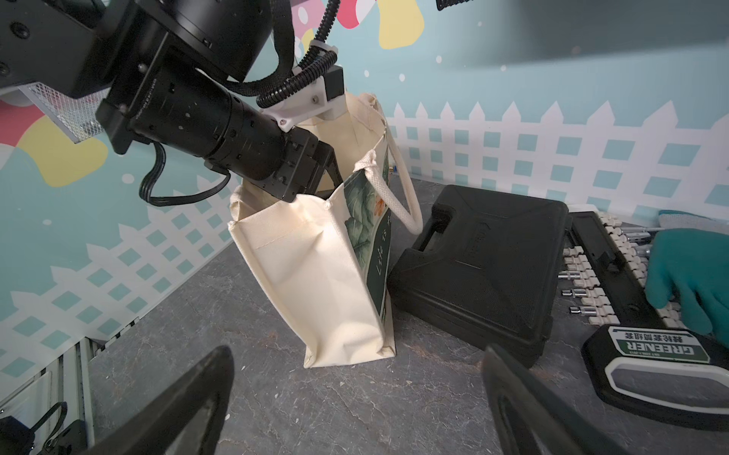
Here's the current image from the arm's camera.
Q: Lateral shift needed to align the end effector with the black case at column 477, row 286? A rough figure will do. Tell me briefly.
A: Looks like 15 centimetres to the right.
Q: In gripper-forward terms, how far away is the bag at column 315, row 243 from the tips? A rough figure will do. Tell me briefly.
A: 16 centimetres.
Q: I need to line up with the bag at column 315, row 243. How far sideways? A rough figure will do. Tell me briefly.
A: About 5 centimetres to the left.
Q: How far in the gripper's pointing direction does the black case at column 477, row 286 lie beyond the fingertips? A rough figure will do. Tell me briefly.
A: Approx. 19 centimetres.
